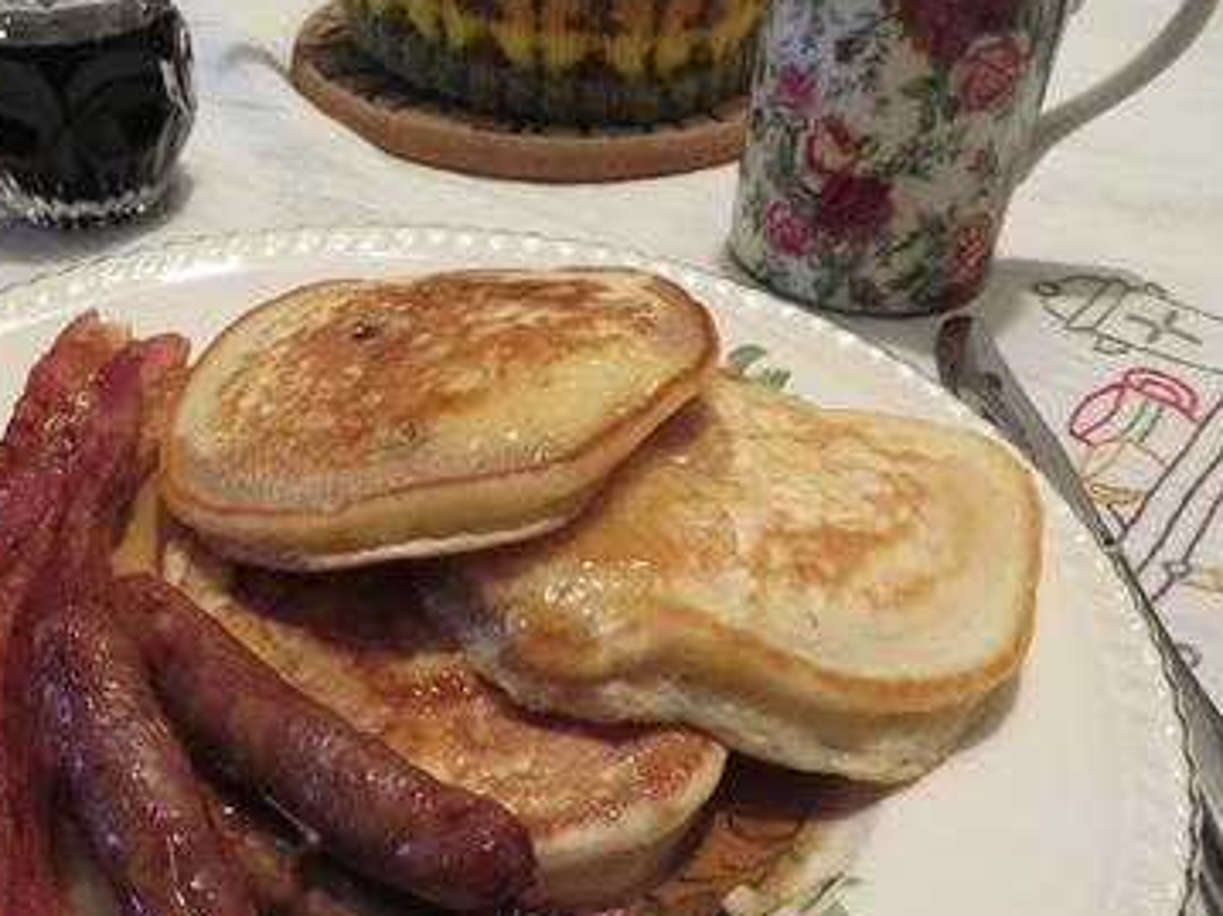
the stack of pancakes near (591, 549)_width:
14.7cm
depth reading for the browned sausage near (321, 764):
32.0cm
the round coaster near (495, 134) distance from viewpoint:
56.2cm
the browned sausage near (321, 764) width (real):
1.6cm
